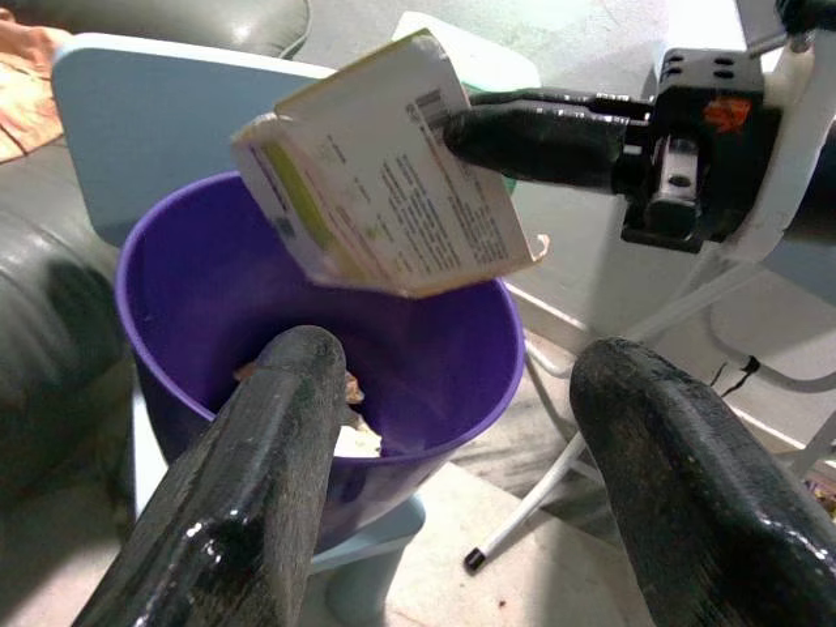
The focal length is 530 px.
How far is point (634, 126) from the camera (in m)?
0.167
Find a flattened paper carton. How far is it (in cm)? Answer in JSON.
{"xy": [387, 203], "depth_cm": 24.6}
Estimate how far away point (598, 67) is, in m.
1.005
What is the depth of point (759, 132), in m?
0.146
